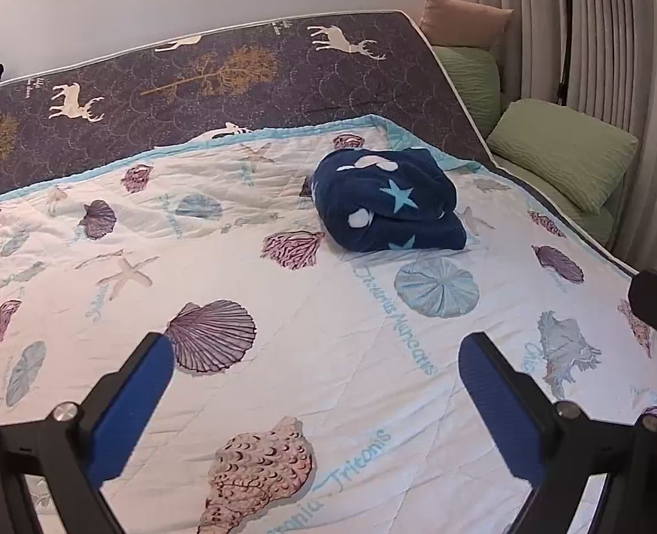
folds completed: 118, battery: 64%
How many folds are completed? 118 folds are completed.
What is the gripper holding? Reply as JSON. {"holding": null}
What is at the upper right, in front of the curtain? There are green pillows there, with a pinkish one behind them.
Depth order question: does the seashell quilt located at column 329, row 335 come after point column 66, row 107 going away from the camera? Nope.
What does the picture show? A two-jawed gripper is held open over a bed with a seashell-print quilt, a bundled navy cloth and green pillows at the far corner.
